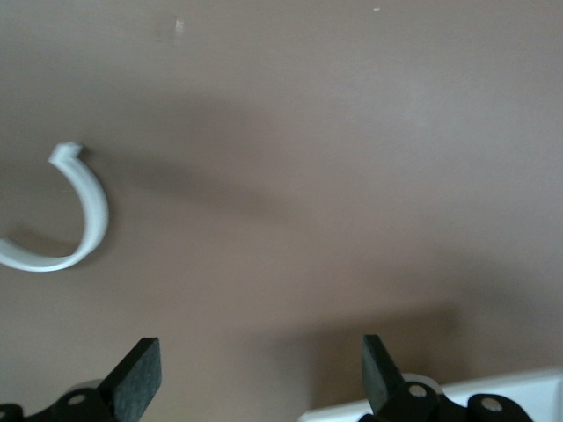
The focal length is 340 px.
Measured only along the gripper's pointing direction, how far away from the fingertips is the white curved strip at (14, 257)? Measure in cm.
25.9 centimeters

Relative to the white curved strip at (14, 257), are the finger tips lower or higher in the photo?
lower

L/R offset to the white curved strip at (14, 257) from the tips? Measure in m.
left: 0.329 meters

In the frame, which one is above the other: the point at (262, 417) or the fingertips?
the fingertips

